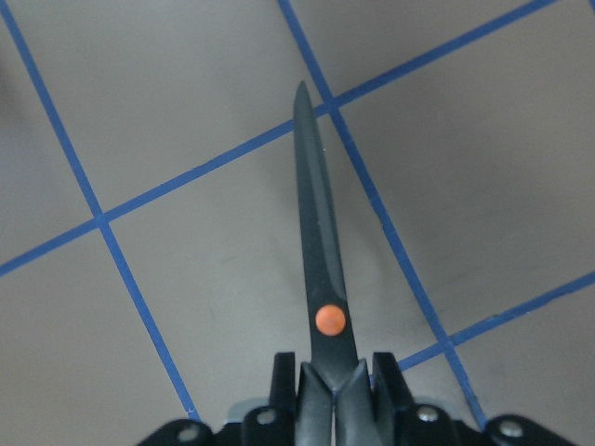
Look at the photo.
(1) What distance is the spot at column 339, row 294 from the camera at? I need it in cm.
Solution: 15.3
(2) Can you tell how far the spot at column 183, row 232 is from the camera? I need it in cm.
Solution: 40.2
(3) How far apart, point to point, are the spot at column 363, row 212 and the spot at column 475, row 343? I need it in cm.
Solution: 15.5
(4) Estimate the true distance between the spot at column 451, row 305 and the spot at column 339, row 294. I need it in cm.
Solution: 26.7
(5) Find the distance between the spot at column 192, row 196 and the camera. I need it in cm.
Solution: 40.1
